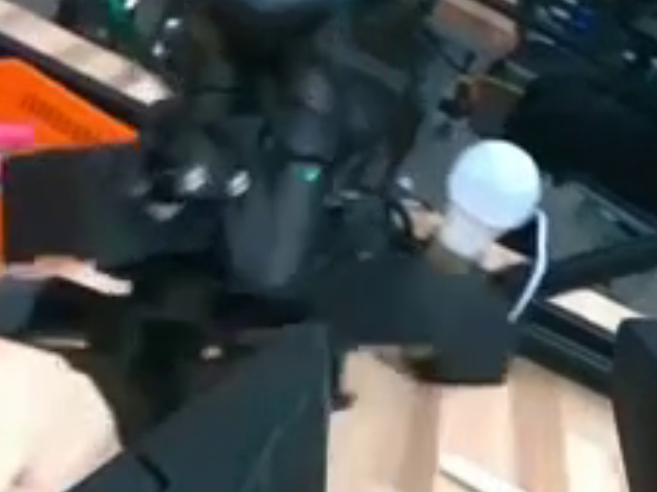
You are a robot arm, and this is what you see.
the spot at pixel [431, 250] range from camera	663 mm
camera depth of the spot at pixel [122, 340]	314 mm
the spot at pixel [490, 197] range from camera	631 mm
depth order the spot at pixel [172, 428] vs the spot at pixel [98, 76] - farther	The spot at pixel [98, 76]
est. distance the spot at pixel [98, 76] to the spot at pixel [372, 275]	600 mm
the spot at pixel [172, 428] distance from the spot at pixel [188, 369]	221 mm
